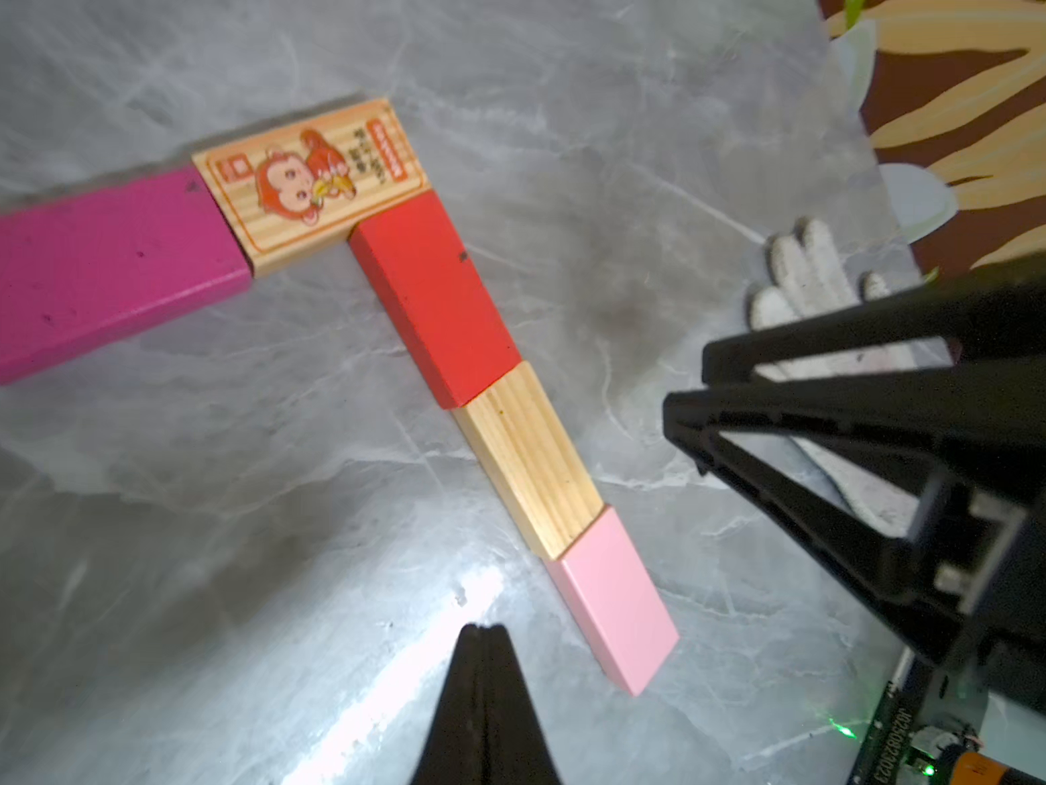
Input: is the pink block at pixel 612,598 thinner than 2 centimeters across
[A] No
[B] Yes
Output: A
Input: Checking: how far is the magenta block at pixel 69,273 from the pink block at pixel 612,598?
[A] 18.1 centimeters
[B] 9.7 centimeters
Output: A
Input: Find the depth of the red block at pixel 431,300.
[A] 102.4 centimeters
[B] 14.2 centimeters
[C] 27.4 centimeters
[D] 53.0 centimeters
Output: B
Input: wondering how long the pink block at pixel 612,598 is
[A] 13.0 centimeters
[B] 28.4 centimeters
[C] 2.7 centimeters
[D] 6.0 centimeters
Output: D
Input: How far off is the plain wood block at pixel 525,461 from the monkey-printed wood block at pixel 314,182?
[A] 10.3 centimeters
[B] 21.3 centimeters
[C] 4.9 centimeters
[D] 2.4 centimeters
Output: A
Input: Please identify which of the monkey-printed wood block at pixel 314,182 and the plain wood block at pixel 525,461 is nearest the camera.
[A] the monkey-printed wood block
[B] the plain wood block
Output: A
